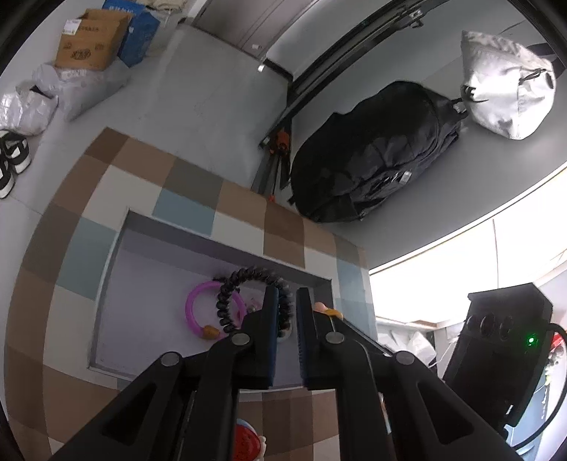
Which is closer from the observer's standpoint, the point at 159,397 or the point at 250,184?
the point at 159,397

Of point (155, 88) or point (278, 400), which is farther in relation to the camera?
point (155, 88)

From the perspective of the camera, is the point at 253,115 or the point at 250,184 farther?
the point at 253,115

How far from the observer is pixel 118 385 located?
9.9cm

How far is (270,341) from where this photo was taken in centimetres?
7.6

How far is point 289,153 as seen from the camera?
3.561 feet

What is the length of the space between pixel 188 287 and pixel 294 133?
1178 mm

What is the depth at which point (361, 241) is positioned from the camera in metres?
0.536

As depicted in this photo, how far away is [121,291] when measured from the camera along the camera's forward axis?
0.135 meters

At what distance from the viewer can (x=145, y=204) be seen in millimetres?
181

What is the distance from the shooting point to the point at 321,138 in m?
0.552

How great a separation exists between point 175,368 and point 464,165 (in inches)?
21.35

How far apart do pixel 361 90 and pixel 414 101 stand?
0.560 metres

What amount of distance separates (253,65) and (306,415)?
7.374ft

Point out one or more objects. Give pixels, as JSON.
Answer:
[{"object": "gray box", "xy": [112, 268]}, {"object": "checked table", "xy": [64, 216]}, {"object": "purple ring", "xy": [200, 308]}, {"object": "black coil hair tie", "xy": [247, 276]}]

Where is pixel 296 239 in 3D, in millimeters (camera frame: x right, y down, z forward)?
(16, 11, 295)

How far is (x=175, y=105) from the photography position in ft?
2.767

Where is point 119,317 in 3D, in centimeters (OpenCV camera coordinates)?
(-12.0, 6.2, 12.5)
